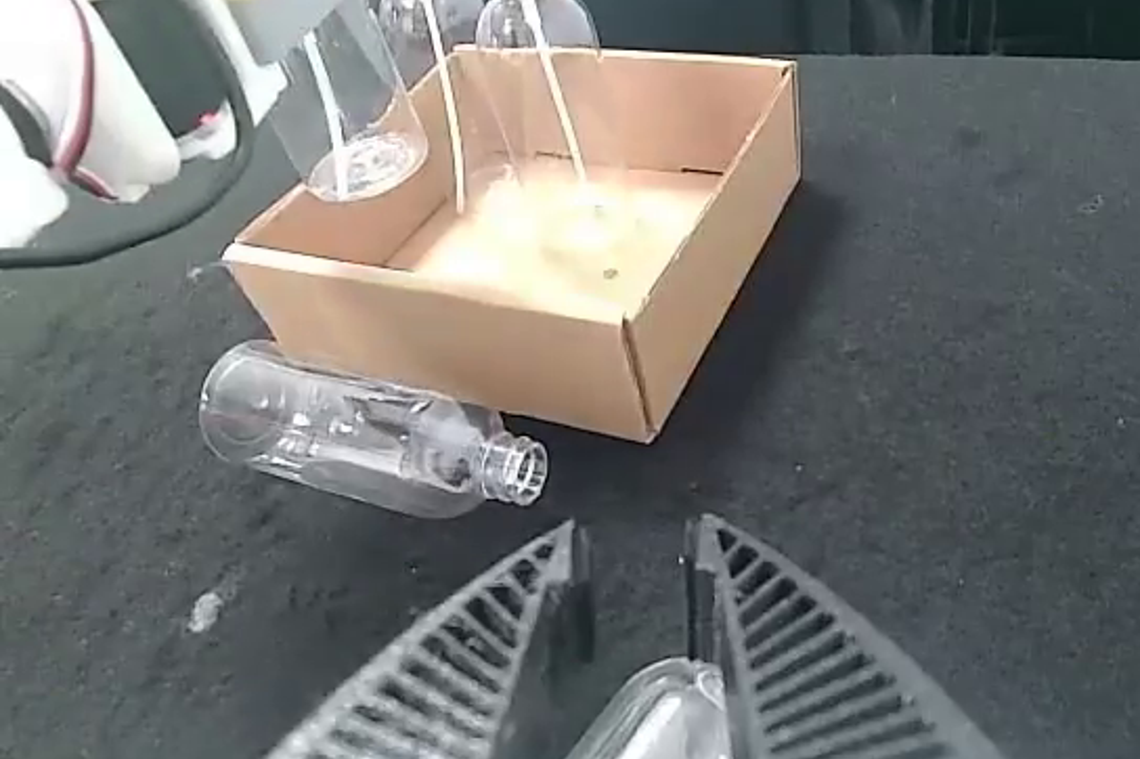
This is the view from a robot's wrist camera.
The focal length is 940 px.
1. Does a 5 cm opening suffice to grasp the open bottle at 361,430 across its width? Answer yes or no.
yes
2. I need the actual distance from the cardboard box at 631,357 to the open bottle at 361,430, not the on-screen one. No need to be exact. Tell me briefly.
Around 8 cm, point to point.
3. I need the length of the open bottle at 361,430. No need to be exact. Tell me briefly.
Roughly 11 cm.
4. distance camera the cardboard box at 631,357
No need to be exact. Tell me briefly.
Estimated at 26 cm.
